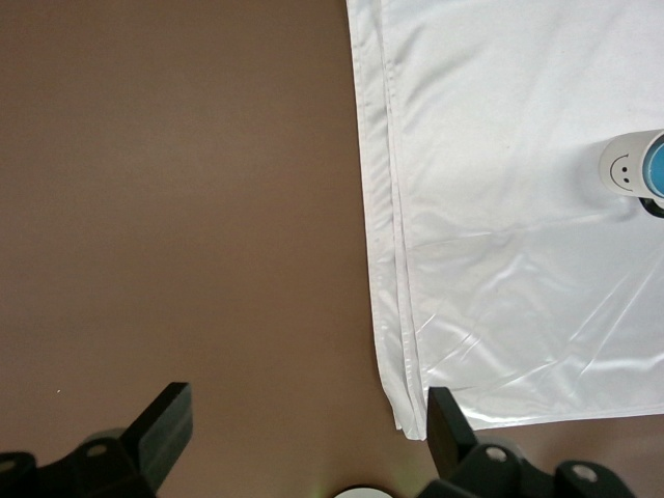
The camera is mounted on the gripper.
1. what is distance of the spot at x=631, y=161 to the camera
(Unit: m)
About 0.523 meters.
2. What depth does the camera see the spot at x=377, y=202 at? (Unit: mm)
About 579 millimeters.
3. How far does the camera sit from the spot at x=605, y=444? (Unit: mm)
About 645 millimeters.
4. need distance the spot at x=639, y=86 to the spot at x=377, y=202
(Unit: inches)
About 15.7 inches.
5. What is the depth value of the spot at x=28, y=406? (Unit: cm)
About 62.9 centimeters.
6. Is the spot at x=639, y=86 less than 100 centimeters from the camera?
Yes.
